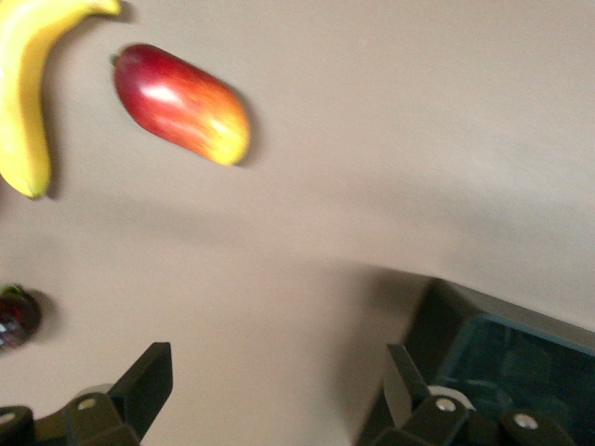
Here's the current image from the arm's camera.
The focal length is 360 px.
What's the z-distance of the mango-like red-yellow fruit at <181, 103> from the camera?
27 cm
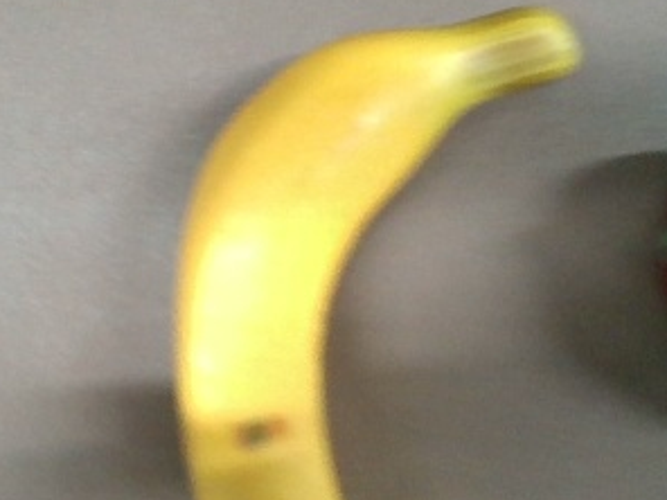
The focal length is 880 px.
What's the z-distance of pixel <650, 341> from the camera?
22 cm
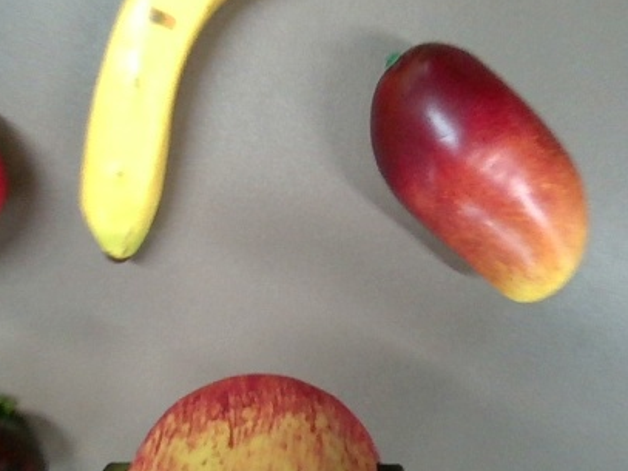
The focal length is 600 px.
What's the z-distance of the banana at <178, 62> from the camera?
25 cm
